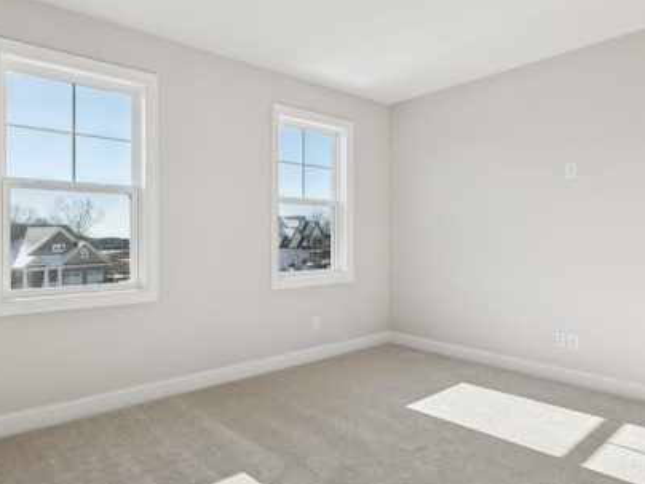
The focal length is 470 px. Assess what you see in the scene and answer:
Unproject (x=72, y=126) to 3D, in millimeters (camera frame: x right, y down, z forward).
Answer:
(-1674, -768, 3136)

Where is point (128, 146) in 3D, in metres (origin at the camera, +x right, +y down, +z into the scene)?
(-1.40, -0.69, 3.38)

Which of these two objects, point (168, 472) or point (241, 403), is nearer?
point (168, 472)

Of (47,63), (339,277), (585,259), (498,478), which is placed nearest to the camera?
(498,478)

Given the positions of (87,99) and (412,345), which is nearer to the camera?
(87,99)

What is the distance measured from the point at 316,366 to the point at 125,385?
1.67 m

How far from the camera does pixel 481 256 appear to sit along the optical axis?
439 centimetres

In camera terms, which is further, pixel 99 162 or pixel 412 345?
pixel 412 345

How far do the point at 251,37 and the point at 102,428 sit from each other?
287 cm

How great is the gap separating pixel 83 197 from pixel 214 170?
1.00 meters

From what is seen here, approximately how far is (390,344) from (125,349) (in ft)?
9.25

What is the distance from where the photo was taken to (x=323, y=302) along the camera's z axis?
458 centimetres

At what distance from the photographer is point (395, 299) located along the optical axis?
5195 mm

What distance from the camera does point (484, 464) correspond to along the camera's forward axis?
245 centimetres

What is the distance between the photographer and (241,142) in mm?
3940

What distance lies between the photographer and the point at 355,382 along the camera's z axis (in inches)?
150

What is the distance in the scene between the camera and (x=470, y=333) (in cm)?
448

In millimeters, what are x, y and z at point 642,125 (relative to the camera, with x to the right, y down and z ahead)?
(2311, -840, 3382)

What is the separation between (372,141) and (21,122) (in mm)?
3257

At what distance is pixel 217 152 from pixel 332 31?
1283 millimetres

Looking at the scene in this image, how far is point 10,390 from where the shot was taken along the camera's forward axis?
2819 millimetres

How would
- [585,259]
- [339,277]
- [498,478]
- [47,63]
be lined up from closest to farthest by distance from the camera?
1. [498,478]
2. [47,63]
3. [585,259]
4. [339,277]

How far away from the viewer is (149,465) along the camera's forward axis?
245 centimetres
